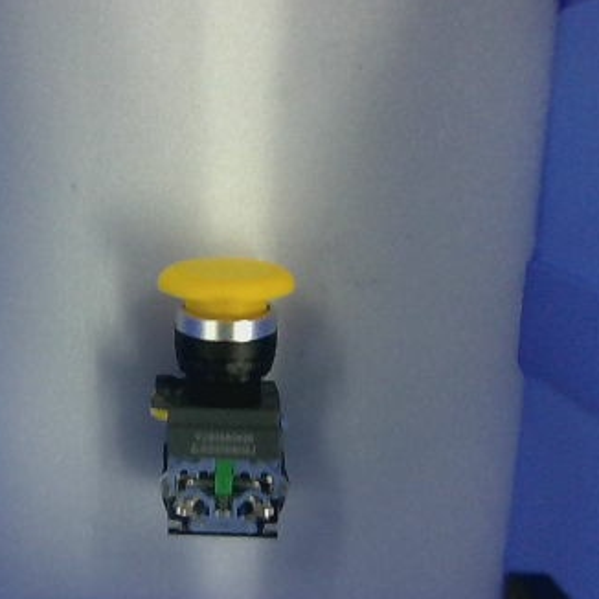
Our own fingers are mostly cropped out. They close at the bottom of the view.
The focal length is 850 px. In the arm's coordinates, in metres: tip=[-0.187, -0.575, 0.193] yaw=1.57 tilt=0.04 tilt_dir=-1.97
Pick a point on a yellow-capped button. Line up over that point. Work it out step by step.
Yellow-capped button: pixel (221, 289)
Where the gripper would land: (229, 479)
Offset right in the image ≈ -0.001 m
Offset up in the image ≈ 0.050 m
Image right, in the arm's axes = (cos(yaw), sin(yaw)) = (cos(1.57), sin(1.57)) = (0.001, 1.000)
Image up, in the arm's axes = (-sin(yaw), cos(yaw)) = (-1.000, 0.001)
Move = offset right × image right + offset up × image up = -0.001 × (0.001, 1.000) + 0.050 × (-1.000, 0.001) = (-0.050, -0.001) m
Goal = tip + move = (-0.187, -0.575) + (-0.050, -0.001) = (-0.237, -0.576) m
Distance to move = √((-0.050)² + (-0.001)²) = 0.050 m
Already lined up (within 0.02 m)? 0.050 ≥ 0.02, so no
